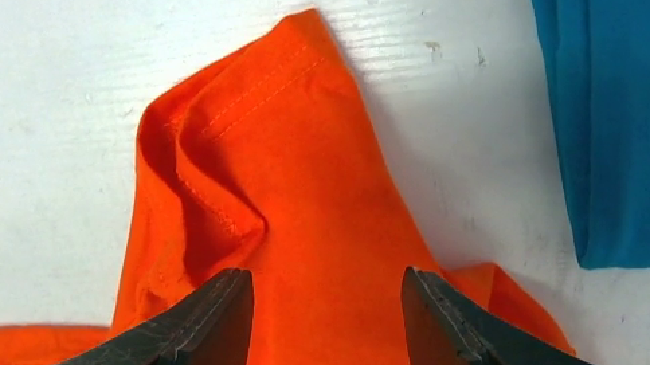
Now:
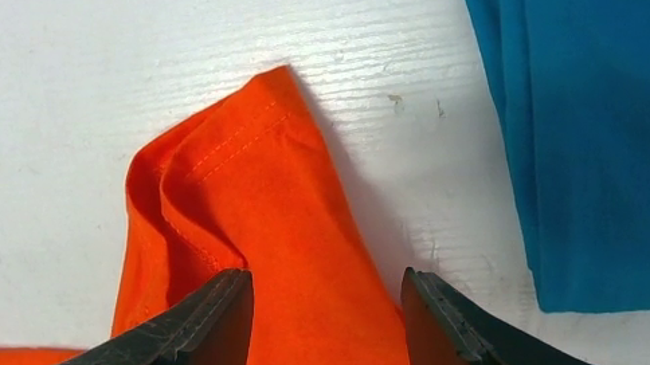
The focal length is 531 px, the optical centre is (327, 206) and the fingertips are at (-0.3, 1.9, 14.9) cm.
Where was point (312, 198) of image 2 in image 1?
[343, 151]
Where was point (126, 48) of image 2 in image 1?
out of view
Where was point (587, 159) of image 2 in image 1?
[648, 101]
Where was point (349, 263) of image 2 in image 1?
[383, 221]
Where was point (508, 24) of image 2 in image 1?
out of view
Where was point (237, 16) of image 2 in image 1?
out of view
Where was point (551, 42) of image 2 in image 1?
out of view
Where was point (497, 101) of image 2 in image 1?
[545, 42]
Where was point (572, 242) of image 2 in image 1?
[626, 191]
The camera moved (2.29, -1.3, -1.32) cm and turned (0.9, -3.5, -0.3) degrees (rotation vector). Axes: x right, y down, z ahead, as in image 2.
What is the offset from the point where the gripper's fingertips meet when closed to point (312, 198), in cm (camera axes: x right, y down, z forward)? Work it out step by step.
In image 1: (343, 151)
Lens distortion: small
With the camera's turn undone = (343, 151) rotated by (-0.9, 3.5, 0.3) degrees = (376, 159)
Shift in x = 376 - 312 = 64 px
Pixels from centre = 376 - 327 = 49 px
Depth = (focal length * move right - pixels from centre * move ahead) / shift = (531 * 2.29 - 49 * (-1.32)) / 64 = (1215.99 - (-64.68)) / 64 = 1280.67 / 64 = 20.0 cm
Right of the camera = (x - centre x) * depth / focal length = (312 - 327) * 20.0 / 531 = -0.6 cm
Down from the camera = (y - centre y) * depth / focal length = (198 - 206) * 20.0 / 531 = -0.3 cm
From the fingertips = (right, down, depth) - fingertips = (-0.6, -0.3, 20.0) - (-0.3, 1.9, 14.9) = (-0.3, -2.2, 5.1) cm
If I closed now, would that point be between the fingertips? no
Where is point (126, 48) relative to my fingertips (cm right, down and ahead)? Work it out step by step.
In image 1: out of view, so can't triangulate
Depth by eye ≈ 21.2 cm
Right of the camera = (x - centre x) * depth / focal length = (126 - 327) * 21.2 / 531 = -8.0 cm
Down from the camera = (y - centre y) * depth / focal length = (48 - 206) * 21.2 / 531 = -6.3 cm
From the fingertips = (right, down, depth) - fingertips = (-8.0, -6.3, 21.2) - (-0.3, 1.9, 14.9) = (-7.7, -8.2, 6.3) cm
If I closed now, would that point be between the fingertips? no
